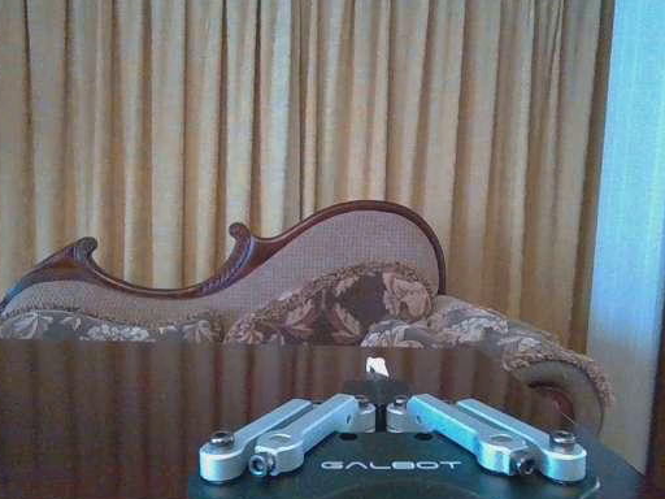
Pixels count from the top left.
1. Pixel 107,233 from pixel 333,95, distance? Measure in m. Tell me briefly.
Straight-line distance, pixel 107,233 to pixel 333,95: 1.247 metres.
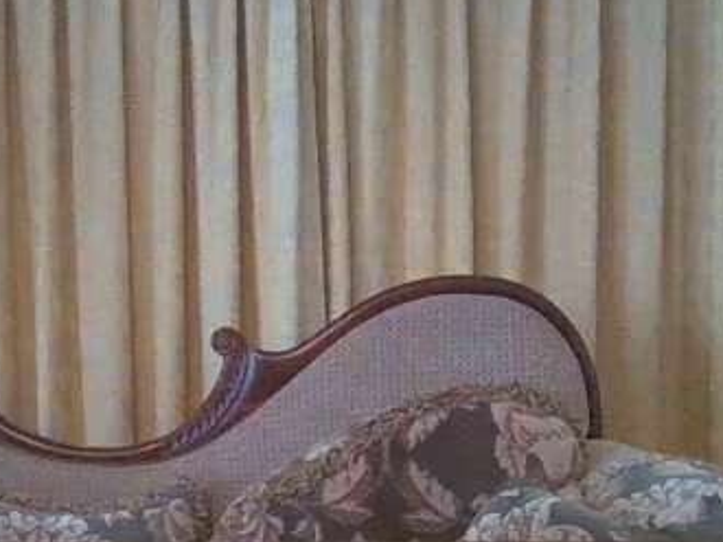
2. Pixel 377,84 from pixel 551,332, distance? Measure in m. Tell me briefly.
Straight-line distance, pixel 377,84 to pixel 551,332: 0.944 metres.
